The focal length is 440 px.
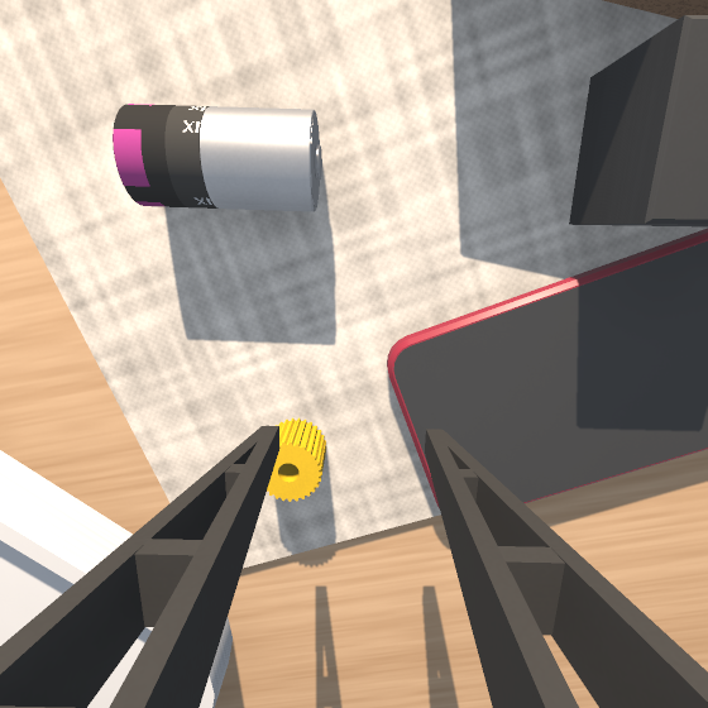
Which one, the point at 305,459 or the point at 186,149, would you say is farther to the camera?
the point at 305,459

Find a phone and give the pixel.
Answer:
[570,374]

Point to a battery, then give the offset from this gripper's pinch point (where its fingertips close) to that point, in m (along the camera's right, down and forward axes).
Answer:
[219,157], offset (-0.033, -0.072, -0.005)

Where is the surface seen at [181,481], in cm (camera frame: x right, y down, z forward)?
(-6.6, 4.8, 16.6)

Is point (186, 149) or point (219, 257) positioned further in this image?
point (219, 257)

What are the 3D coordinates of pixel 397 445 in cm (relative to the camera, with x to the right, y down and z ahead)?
(1.6, 3.4, 16.0)

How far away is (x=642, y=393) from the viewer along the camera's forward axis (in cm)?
14.3

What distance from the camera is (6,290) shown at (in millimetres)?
150

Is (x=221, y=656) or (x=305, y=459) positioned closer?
(x=305, y=459)

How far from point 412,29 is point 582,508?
0.569ft

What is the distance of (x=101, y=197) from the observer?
138mm

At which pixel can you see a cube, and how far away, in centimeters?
(647,134), 9.9 centimeters

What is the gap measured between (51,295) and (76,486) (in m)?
0.075

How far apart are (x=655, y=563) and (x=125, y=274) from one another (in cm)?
22.7

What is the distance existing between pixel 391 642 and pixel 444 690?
37 millimetres

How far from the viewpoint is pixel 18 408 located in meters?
0.162

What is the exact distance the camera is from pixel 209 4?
0.123 m

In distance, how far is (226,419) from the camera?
0.519ft

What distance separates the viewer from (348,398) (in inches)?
6.10

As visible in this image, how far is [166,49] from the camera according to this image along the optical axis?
126 mm

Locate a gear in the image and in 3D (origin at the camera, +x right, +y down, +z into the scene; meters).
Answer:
[301,453], at (-0.017, 0.032, 0.140)
